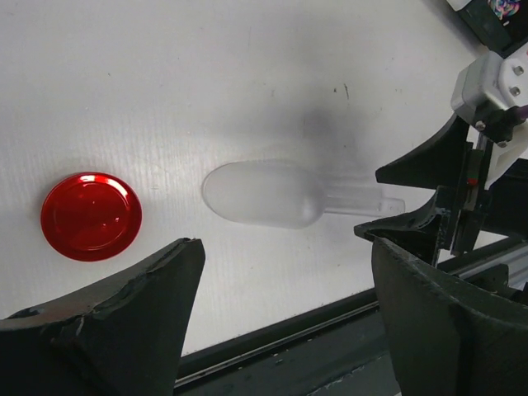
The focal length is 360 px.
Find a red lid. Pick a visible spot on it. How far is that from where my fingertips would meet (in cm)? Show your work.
Where the fingertips would meet: pixel (284, 245), depth ~ 14.9 cm
Red lid: pixel (91, 214), depth ~ 25.3 cm
Forward = object depth - fingertip depth = 25.3 - 14.9 = 10.4 cm
Right of the fingertips ~ -13.9 cm
Down from the fingertips ~ -0.9 cm
Distance = sqrt(forward**2 + right**2 + down**2) = sqrt(10.4**2 + (-13.9)**2 + (-0.9)**2) = 17.4 cm
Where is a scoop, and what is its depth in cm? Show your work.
Location: (268, 194)
Edge pixels: (299, 228), (306, 168)
Apparent size = sqrt((306 - 299)**2 + (228 - 168)**2) = 60 px
Physical size ~ 6.1 cm
Distance = focal length * physical size / apparent size = 360 * 6.1 / 60 = 36.6 cm
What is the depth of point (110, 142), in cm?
26.2
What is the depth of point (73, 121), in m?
0.248
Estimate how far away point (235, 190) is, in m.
0.322
